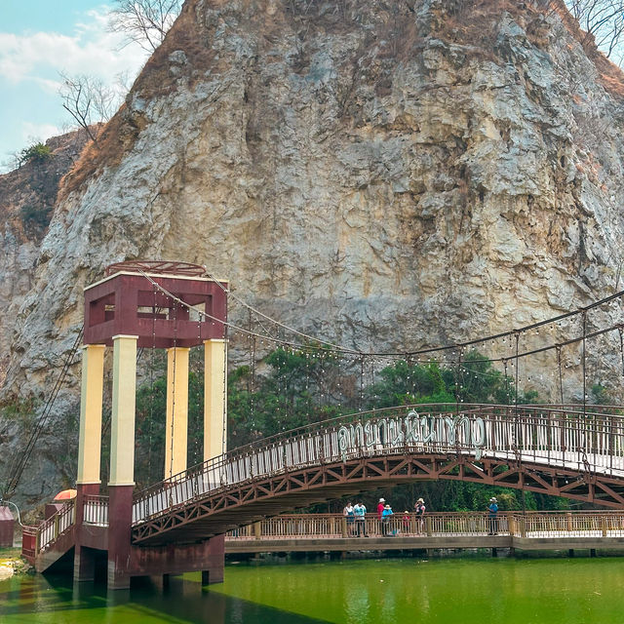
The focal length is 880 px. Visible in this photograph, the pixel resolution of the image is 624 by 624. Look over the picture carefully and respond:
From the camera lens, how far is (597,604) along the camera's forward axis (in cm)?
1772

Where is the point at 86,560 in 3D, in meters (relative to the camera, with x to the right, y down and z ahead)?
(-5.48, 6.02, 21.27)

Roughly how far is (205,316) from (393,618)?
863 centimetres

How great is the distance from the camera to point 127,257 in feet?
113

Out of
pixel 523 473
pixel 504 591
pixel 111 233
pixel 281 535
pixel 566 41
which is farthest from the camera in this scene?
pixel 566 41

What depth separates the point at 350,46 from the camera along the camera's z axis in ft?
130

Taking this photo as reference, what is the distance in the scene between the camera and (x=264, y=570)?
22984 mm

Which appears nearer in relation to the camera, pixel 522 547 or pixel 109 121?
pixel 522 547

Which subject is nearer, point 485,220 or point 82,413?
point 82,413

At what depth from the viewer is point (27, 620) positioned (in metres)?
16.5

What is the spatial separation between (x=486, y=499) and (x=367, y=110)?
58.7ft

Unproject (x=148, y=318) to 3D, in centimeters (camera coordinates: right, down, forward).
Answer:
(-398, 15, 2138)

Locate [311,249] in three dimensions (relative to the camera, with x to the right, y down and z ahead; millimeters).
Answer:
(-21, -2663, 37094)

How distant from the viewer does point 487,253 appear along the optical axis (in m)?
34.8

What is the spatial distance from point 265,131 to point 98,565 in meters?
22.3

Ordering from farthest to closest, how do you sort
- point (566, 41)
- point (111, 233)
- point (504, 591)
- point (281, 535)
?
point (566, 41) > point (111, 233) > point (281, 535) > point (504, 591)

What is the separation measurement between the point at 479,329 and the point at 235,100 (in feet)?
46.9

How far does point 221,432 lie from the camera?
21703 mm

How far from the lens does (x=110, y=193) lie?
1398 inches

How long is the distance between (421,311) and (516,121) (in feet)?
28.5

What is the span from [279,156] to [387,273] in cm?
715

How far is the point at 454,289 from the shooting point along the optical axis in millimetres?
35094

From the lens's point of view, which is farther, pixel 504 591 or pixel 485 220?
pixel 485 220
